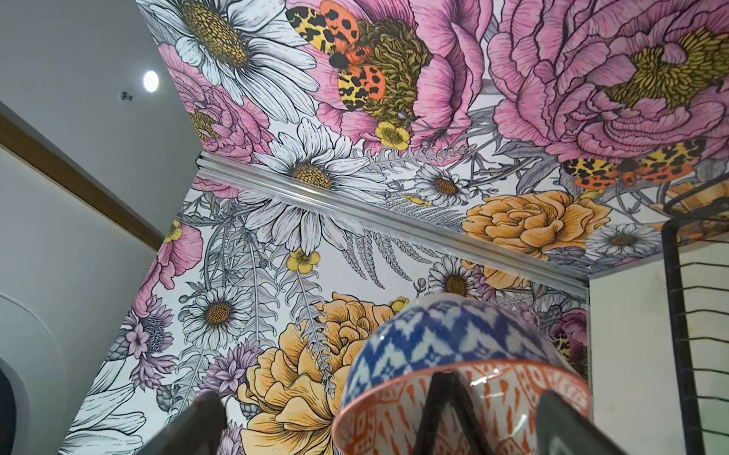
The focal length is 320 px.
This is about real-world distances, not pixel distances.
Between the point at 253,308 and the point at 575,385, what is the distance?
0.62 meters

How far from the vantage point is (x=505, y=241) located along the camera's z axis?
73.5cm

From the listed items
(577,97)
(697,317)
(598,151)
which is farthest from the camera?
(697,317)

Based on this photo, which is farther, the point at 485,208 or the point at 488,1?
the point at 485,208

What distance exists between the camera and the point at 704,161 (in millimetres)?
397

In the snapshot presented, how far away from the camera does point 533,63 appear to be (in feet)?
1.17

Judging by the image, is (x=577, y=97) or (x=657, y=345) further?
(x=657, y=345)

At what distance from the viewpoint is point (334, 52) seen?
1.383 feet

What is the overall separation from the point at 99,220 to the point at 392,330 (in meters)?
2.32

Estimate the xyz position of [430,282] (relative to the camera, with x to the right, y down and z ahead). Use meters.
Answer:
(0.154, 0.122, 0.735)

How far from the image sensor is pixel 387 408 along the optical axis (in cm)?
18.9

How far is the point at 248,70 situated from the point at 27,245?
1.78 m

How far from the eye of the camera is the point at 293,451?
58.5 centimetres

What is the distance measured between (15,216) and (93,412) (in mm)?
1462

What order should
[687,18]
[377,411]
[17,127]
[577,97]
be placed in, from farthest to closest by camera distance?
[17,127] > [577,97] > [687,18] > [377,411]

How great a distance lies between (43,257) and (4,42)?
2.964 feet

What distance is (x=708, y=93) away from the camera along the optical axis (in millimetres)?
325

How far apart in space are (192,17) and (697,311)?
0.86 metres

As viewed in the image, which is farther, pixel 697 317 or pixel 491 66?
pixel 697 317

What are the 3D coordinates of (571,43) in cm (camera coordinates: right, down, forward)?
(21.9, -18.0, 32.5)

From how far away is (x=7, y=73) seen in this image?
1.32 metres

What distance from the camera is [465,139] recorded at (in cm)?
48.9

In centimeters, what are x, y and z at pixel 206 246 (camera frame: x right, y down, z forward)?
(-33.0, 3.8, 68.9)
